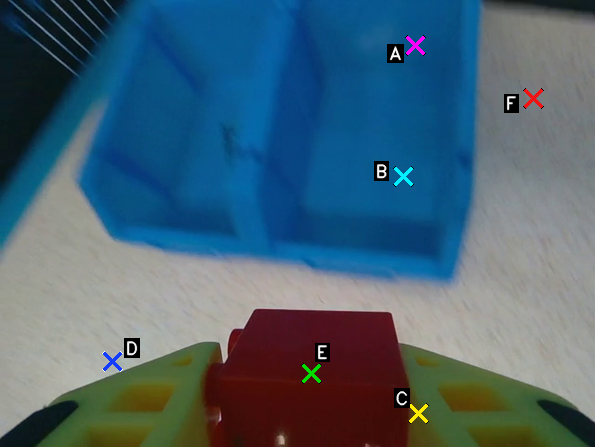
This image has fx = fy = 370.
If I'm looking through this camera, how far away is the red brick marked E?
About 2.8 inches
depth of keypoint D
About 14.5 inches
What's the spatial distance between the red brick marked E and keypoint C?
About 0.8 inches
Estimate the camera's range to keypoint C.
About 2.5 inches
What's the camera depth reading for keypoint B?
About 13.5 inches
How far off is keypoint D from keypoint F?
About 19.1 inches
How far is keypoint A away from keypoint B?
About 4.9 inches
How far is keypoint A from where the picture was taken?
About 13.4 inches
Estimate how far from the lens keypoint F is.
About 13.3 inches
